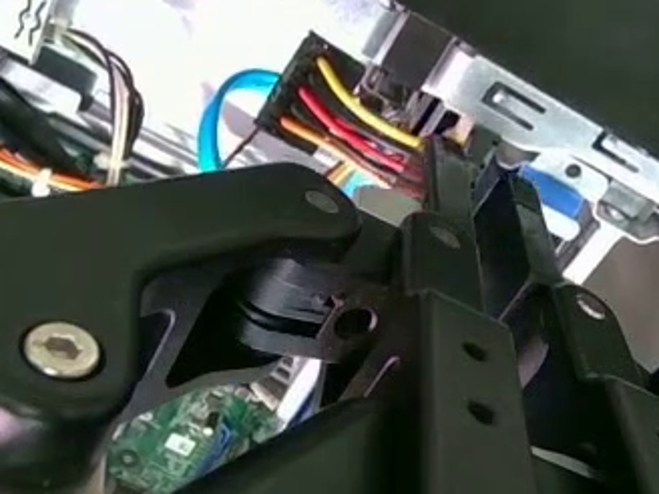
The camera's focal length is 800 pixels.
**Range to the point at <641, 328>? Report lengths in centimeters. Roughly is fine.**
Roughly 25 centimeters from the viewpoint.

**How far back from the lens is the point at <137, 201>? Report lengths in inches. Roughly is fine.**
Roughly 4 inches from the viewpoint.

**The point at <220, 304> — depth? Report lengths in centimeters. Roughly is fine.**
Approximately 11 centimeters.

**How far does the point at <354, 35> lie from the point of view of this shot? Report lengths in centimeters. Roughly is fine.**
Maybe 15 centimeters.

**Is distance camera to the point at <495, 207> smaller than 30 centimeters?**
Yes

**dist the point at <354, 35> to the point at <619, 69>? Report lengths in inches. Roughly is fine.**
approx 2 inches

